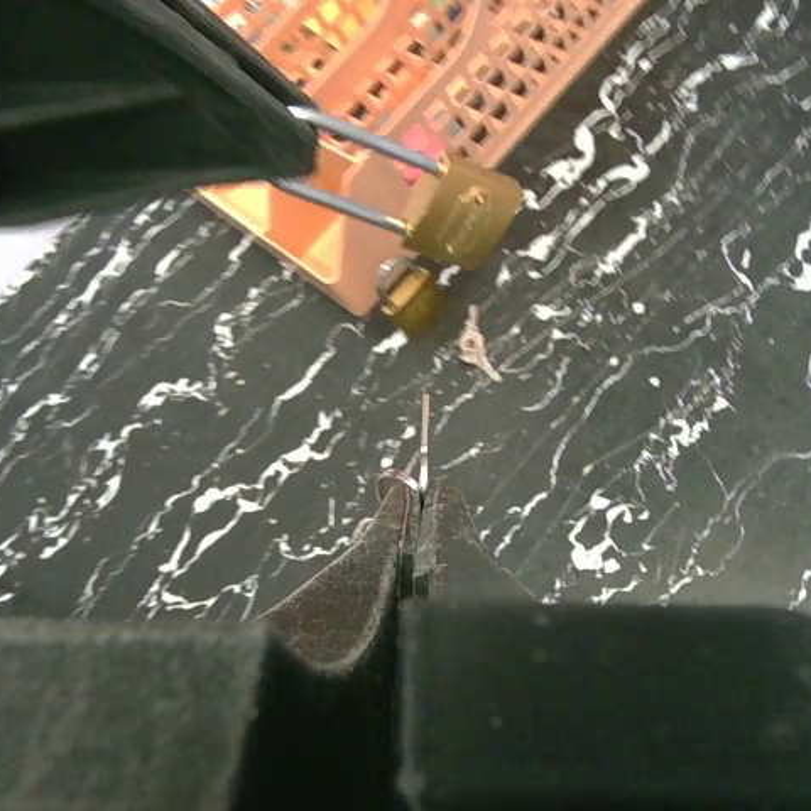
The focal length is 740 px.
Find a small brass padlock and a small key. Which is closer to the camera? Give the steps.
Small brass padlock: at (463, 203), depth: about 20.2 cm
Small key: at (473, 342), depth: about 45.3 cm
Depths: 20.2 < 45.3
Closer: small brass padlock
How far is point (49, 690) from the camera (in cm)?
3.1
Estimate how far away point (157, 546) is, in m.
0.479
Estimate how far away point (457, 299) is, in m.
0.472
